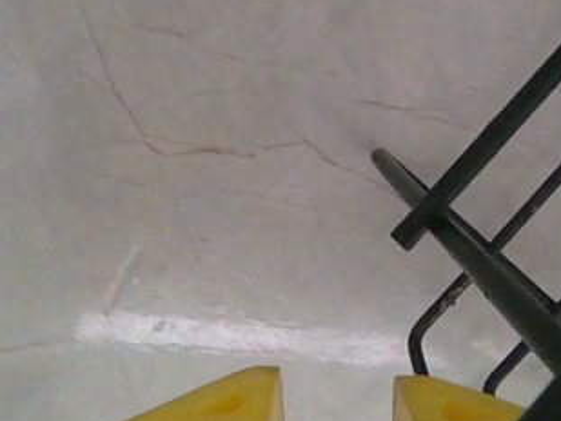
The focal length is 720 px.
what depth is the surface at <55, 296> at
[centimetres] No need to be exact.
17 centimetres.
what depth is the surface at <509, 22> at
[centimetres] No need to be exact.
17 centimetres.
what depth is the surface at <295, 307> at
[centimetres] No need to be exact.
18 centimetres.
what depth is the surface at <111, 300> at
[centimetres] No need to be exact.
17 centimetres.
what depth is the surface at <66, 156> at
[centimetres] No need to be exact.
16 centimetres.
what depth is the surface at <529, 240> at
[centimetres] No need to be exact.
19 centimetres.
